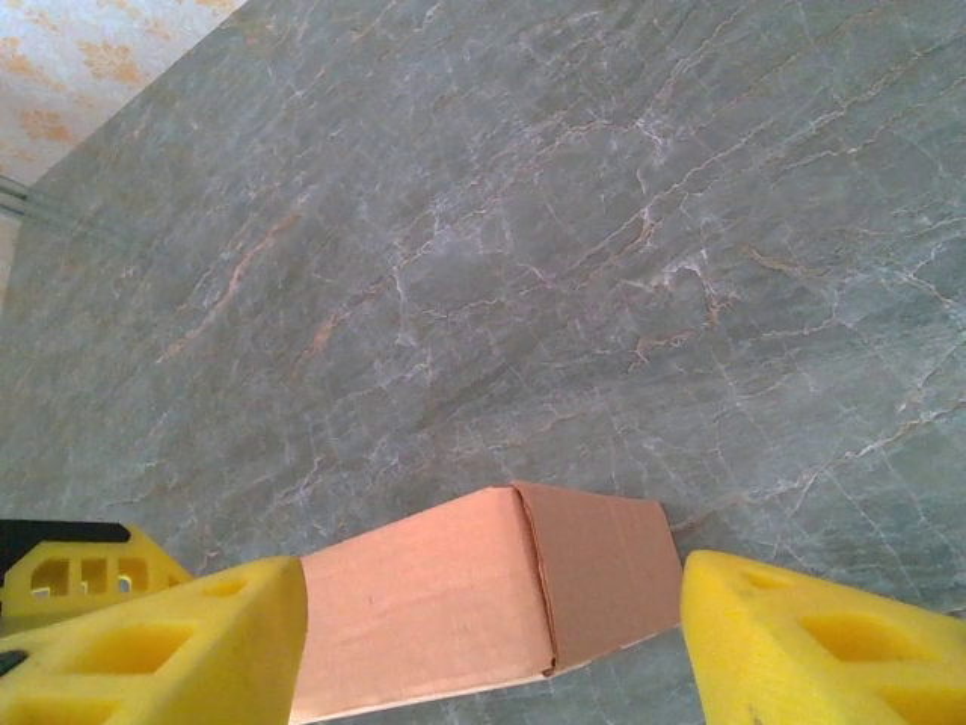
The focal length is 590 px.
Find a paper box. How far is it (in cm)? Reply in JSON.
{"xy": [501, 588], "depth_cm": 12.4}
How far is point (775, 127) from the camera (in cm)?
22.6
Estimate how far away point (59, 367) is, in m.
0.546
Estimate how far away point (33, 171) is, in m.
0.704
